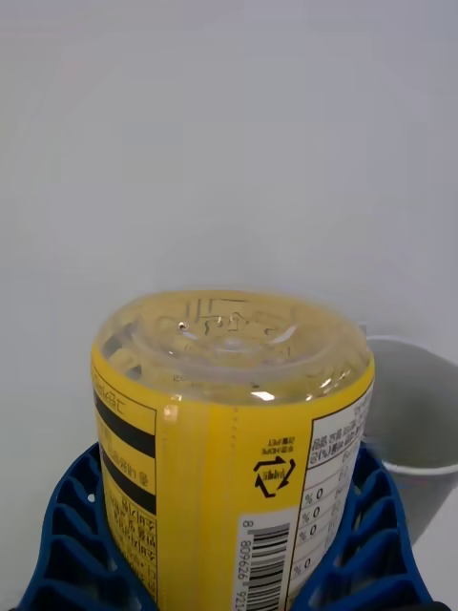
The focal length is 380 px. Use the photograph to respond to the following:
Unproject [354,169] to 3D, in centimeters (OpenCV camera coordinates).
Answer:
(15.0, -16.4, 44.3)

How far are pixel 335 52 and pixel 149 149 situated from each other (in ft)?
0.76

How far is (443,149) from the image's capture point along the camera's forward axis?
0.47 m

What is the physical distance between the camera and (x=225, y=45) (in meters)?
0.37

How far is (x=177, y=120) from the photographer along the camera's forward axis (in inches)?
14.72

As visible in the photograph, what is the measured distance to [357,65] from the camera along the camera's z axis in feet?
1.36

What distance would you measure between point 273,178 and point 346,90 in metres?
0.13

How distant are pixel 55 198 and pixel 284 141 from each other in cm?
24.6

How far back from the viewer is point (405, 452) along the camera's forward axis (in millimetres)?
549

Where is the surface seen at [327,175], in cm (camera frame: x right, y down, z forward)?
(11.6, -15.4, 43.5)

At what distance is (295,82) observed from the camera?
15.74 inches

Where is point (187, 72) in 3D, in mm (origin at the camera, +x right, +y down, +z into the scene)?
(-40, -232, 367)

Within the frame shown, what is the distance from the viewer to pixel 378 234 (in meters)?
0.48

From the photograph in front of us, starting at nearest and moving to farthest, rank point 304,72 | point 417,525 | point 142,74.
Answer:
1. point 142,74
2. point 304,72
3. point 417,525

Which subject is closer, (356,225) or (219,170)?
(219,170)

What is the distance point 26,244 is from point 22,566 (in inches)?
15.26

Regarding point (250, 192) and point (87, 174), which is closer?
point (87, 174)

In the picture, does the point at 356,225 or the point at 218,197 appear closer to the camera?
the point at 218,197

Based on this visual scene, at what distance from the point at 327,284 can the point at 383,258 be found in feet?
0.28

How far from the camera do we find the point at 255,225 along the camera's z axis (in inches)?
16.78

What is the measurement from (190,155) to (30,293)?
8.43 inches

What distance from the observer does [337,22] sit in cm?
39.7

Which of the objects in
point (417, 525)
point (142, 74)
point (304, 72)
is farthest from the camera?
point (417, 525)
